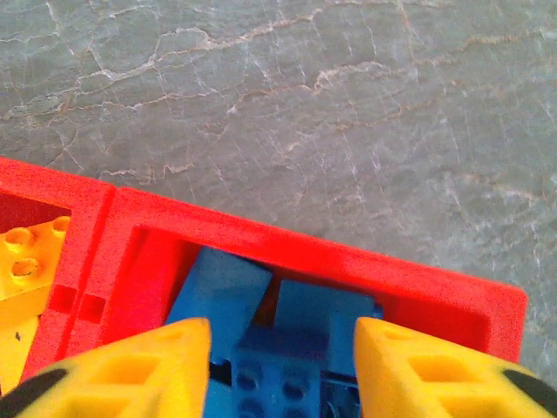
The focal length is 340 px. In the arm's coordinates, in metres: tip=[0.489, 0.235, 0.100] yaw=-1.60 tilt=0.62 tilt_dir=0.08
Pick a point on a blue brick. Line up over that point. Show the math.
Blue brick: at (278, 379)
Where the gripper would land: (290, 312)
Error right in the image ~ -0.003 m
Error up in the image ~ -0.021 m
Image right, in the arm's axes = (cos(yaw), sin(yaw)) = (cos(-1.60), sin(-1.60)) = (-0.029, -1.000)
Image up, in the arm's axes = (-sin(yaw), cos(yaw)) = (1.000, -0.029)
Move = error right * image right + error up * image up = -0.003 * (-0.029, -1.000) + (-0.021) * (1.000, -0.029) = (-0.021, 0.004) m
Target = tip + move = (0.489, 0.235) + (-0.021, 0.004) = (0.468, 0.239) m
Length of the move = sqrt((-0.021)**2 + 0.004**2) = 0.021 m
Lined up before moving (within 0.02 m)? 0.021 >= 0.02, so no
